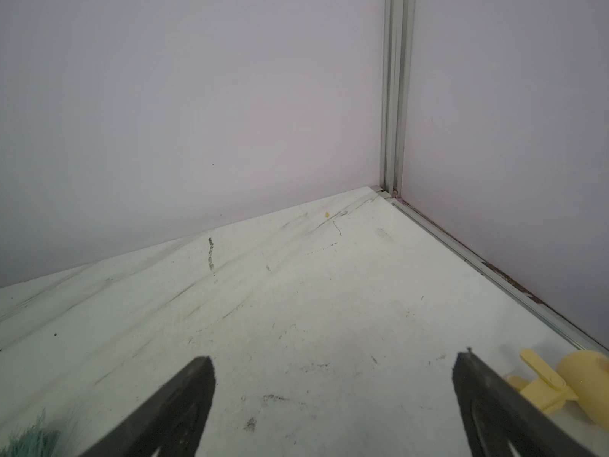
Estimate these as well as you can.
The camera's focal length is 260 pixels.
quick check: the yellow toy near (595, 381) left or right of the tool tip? Right, I think.
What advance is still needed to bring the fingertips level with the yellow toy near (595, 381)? 0.038 m in the pointing direction.
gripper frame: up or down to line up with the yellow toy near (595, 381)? It's down.
